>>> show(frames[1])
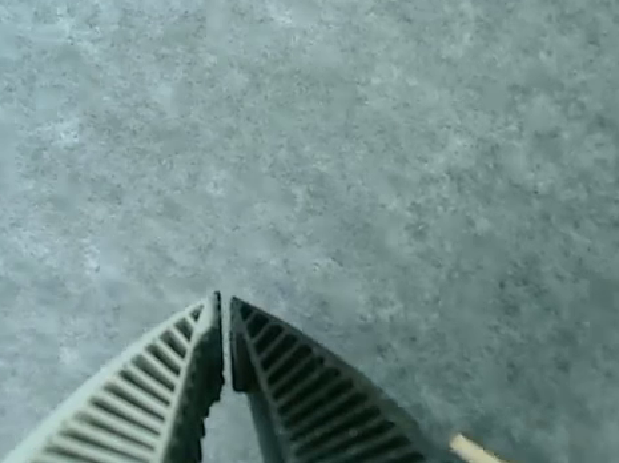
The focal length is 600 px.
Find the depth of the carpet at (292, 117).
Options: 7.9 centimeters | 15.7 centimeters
15.7 centimeters
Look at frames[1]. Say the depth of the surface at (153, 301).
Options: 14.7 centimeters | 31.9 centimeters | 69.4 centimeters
14.7 centimeters
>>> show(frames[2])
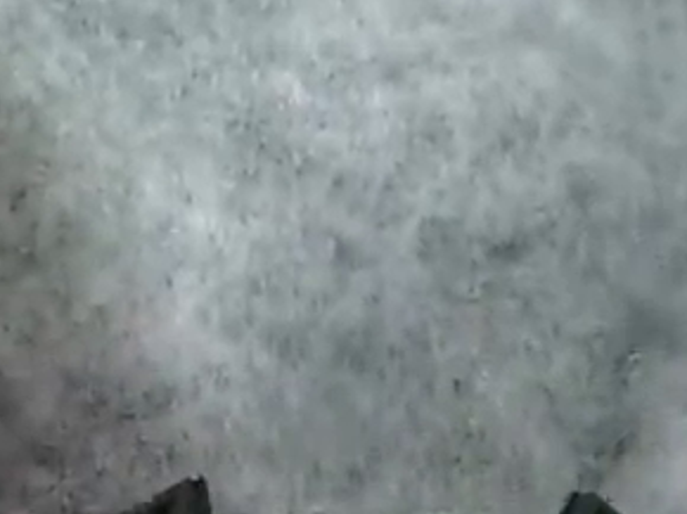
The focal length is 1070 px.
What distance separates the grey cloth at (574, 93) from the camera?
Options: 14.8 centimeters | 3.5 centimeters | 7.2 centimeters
14.8 centimeters
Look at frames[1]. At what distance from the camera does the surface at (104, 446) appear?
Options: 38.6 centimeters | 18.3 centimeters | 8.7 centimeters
8.7 centimeters
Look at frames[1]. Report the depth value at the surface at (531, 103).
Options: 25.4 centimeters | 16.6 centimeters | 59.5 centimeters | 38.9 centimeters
16.6 centimeters
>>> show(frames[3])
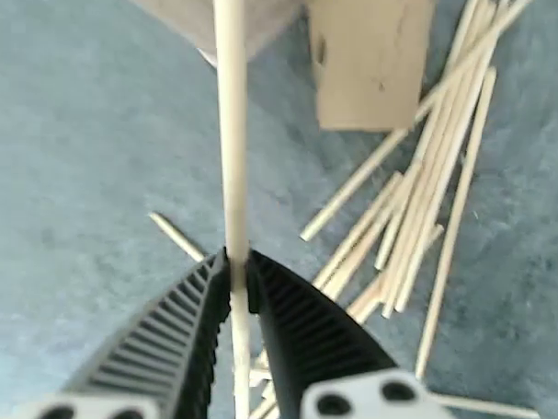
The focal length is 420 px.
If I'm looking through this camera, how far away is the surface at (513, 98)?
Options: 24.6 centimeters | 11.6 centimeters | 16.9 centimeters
24.6 centimeters
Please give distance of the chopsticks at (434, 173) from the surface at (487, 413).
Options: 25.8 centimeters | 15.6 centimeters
15.6 centimeters
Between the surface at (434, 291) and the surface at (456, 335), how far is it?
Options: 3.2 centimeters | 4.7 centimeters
3.2 centimeters
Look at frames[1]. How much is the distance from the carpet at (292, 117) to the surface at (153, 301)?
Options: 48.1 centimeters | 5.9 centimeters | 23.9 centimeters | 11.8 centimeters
5.9 centimeters
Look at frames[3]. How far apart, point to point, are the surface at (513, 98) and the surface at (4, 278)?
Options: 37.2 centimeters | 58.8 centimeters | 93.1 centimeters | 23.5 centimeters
37.2 centimeters
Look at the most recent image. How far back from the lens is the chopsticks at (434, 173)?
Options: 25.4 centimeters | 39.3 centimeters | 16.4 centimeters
25.4 centimeters
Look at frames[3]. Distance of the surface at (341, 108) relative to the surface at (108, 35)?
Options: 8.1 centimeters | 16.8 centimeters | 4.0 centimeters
16.8 centimeters
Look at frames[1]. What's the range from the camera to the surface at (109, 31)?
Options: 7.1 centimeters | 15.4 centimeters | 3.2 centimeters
15.4 centimeters
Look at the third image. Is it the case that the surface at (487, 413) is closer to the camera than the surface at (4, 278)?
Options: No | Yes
Yes
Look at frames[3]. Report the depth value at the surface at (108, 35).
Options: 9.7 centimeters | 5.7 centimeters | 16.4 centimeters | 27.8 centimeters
27.8 centimeters
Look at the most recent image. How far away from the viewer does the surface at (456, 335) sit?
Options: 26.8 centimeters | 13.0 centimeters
26.8 centimeters
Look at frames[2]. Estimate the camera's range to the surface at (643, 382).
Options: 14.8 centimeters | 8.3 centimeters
14.8 centimeters
